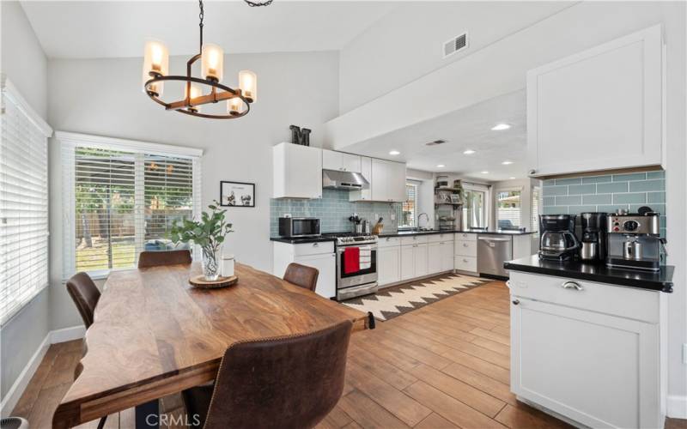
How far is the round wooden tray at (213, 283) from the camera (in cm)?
176.9
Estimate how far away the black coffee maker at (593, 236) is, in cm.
191.8
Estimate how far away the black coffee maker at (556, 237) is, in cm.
197.8
